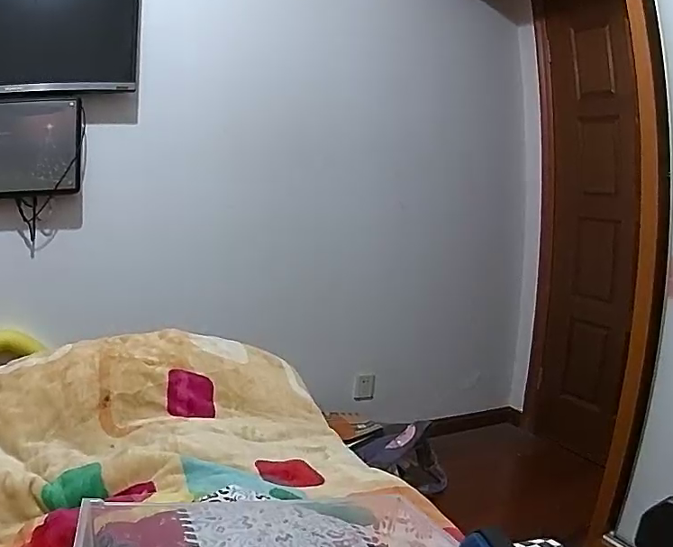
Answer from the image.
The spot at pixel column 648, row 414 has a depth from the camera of 1272 millimetres.
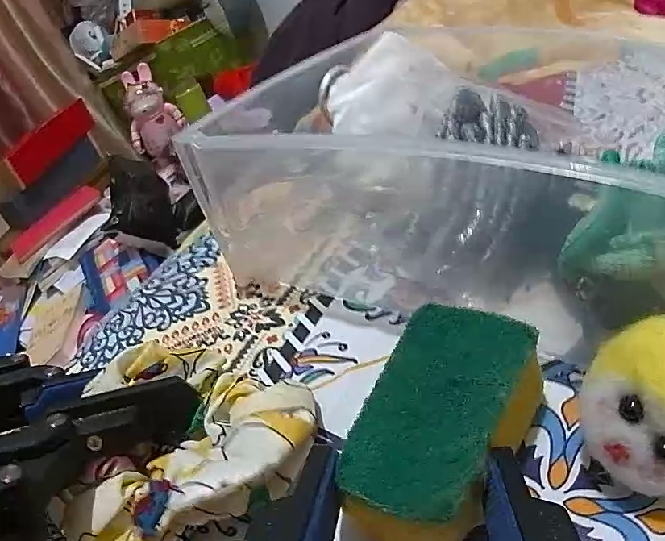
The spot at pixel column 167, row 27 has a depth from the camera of 1507 millimetres.
